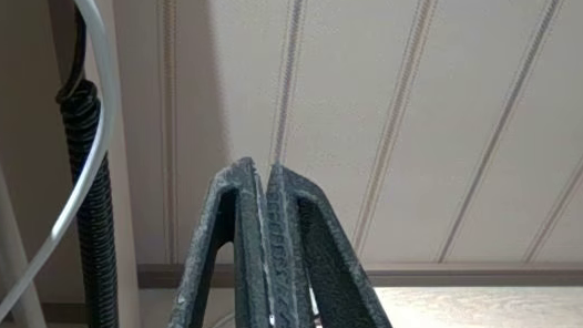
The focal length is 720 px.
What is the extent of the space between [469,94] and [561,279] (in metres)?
0.39

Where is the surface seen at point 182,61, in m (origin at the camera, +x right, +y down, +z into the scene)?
(-0.109, -0.100, 0.703)

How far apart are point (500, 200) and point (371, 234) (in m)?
0.15

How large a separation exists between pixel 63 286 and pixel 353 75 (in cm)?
43.3

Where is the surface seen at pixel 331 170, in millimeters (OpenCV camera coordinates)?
(43, 9, 829)

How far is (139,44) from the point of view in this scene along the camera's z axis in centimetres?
68.0

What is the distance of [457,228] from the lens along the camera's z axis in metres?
0.91

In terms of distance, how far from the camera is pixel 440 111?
30.24 inches

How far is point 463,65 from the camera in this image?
0.73 m

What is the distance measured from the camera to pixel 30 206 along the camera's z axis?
72.0 centimetres

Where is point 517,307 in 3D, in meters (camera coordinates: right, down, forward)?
(0.301, 0.197, 1.000)

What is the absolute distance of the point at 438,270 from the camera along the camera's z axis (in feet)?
3.21

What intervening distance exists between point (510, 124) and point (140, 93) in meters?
0.39

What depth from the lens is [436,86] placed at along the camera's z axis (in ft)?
2.44

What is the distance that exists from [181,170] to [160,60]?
15.7cm

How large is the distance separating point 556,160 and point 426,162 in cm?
14.6

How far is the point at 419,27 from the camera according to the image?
27.15 inches

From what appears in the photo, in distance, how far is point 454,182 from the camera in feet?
2.79
